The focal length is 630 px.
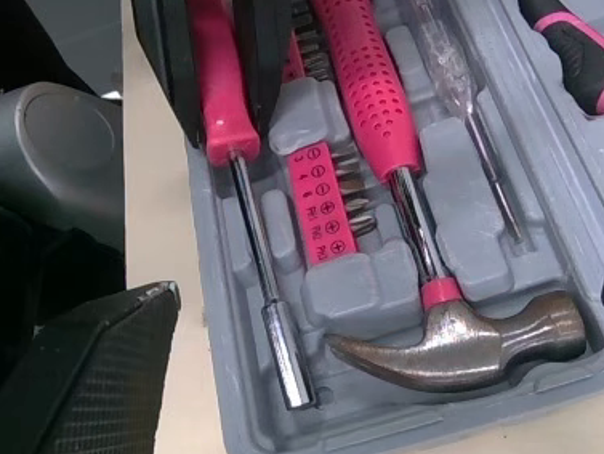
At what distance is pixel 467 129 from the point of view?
215mm

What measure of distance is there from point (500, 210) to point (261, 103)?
8.8cm

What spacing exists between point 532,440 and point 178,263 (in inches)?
5.31

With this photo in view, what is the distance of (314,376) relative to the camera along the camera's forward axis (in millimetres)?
196

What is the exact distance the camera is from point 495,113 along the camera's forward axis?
0.216 meters

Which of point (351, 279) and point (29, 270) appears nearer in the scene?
point (351, 279)

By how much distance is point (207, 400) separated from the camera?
206mm

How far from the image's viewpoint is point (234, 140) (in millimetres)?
214

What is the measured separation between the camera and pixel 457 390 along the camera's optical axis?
17.9 cm

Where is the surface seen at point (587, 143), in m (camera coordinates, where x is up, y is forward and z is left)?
(0.027, 0.200, -0.092)

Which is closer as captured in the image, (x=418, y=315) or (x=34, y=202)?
(x=418, y=315)

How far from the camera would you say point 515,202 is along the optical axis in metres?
0.201

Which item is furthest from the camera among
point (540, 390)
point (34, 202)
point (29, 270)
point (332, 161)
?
point (34, 202)

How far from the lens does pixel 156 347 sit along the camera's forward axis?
0.090m

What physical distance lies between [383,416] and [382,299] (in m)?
0.035

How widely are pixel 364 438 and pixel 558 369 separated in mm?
57

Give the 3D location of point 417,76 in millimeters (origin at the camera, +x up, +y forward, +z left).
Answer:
(57, 237, -43)

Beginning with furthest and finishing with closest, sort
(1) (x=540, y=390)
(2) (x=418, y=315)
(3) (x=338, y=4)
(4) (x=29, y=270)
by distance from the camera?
(4) (x=29, y=270) > (3) (x=338, y=4) > (2) (x=418, y=315) > (1) (x=540, y=390)

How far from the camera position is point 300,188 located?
8.66 inches

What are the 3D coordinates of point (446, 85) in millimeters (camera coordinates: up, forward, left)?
(51, 227, -52)

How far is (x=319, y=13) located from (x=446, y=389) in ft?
0.516

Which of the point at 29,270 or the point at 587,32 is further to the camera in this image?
the point at 29,270

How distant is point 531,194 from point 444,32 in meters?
0.078
